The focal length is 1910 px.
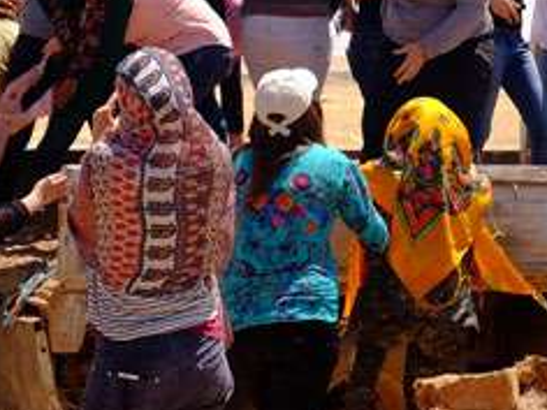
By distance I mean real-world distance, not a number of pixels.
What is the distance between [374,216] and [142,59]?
3.29 ft

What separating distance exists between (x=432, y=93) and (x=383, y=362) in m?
1.32

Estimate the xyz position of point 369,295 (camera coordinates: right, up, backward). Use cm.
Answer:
(30, -28, -603)

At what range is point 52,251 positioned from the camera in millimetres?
6212

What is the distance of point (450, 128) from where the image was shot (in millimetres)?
5970

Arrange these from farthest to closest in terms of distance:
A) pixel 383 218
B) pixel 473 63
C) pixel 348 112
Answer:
1. pixel 348 112
2. pixel 473 63
3. pixel 383 218

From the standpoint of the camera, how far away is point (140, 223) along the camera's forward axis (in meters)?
4.88

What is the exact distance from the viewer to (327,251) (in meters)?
5.53

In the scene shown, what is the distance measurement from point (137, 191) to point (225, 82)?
116 inches

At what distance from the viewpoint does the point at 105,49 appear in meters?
6.35

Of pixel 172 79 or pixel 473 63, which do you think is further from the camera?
pixel 473 63

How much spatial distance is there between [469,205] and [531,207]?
43 centimetres

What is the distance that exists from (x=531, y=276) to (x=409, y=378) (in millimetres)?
566

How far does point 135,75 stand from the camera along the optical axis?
4823mm

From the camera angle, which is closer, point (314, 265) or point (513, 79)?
point (314, 265)

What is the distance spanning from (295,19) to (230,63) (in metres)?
0.61

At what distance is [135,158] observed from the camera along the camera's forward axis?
4.88m

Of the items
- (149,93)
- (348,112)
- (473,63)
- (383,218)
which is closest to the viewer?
(149,93)

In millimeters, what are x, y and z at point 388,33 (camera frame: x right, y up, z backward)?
(432, 646, -7177)

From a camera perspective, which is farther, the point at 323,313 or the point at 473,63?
the point at 473,63

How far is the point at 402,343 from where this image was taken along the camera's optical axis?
6.07 m

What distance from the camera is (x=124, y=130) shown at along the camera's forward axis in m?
4.89

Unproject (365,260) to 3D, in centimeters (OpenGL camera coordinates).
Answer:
(29, -18, -605)
